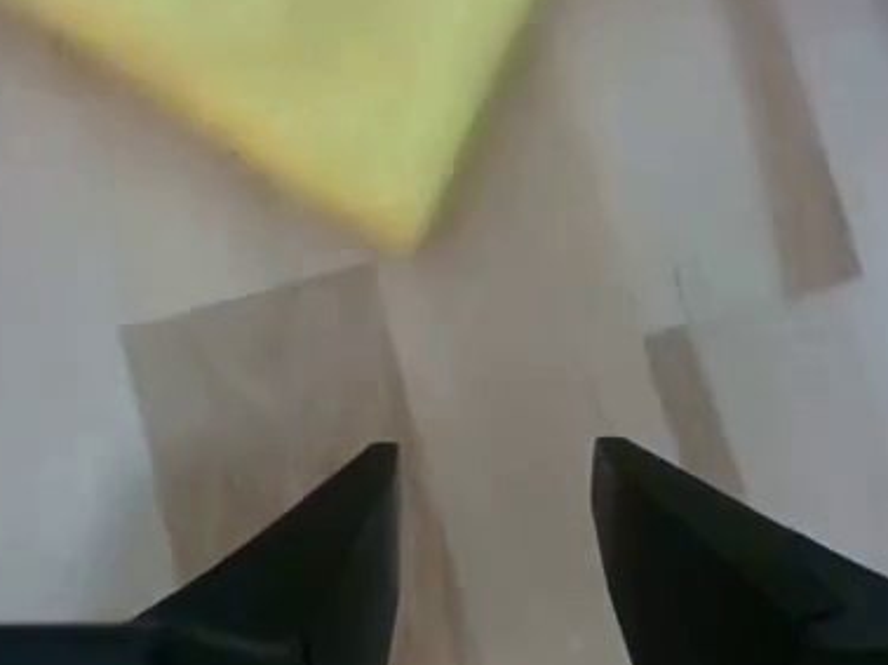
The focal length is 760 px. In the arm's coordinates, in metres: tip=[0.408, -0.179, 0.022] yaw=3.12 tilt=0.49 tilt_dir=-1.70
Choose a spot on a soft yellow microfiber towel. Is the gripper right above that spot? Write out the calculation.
Soft yellow microfiber towel: at (313, 27)
Spot straight below the gripper: (471, 469)
Offset right in the image ≈ -0.029 m
Offset up in the image ≈ 0.078 m
Image right, in the arm's axes = (cos(yaw), sin(yaw)) = (cos(3.12), sin(3.12)) = (-1.000, 0.022)
Image up, in the arm's axes = (-sin(yaw), cos(yaw)) = (-0.022, -1.000)
Move = offset right × image right + offset up × image up = -0.029 × (-1.000, 0.022) + 0.078 × (-0.022, -1.000) = (0.027, -0.079) m
Target = tip + move = (0.408, -0.179) + (0.027, -0.079) = (0.435, -0.258) m
Length of the move = √(0.027² + (-0.079)²) = 0.083 m
Lined up (within 0.02 m)? 0.083 ≥ 0.02, so no
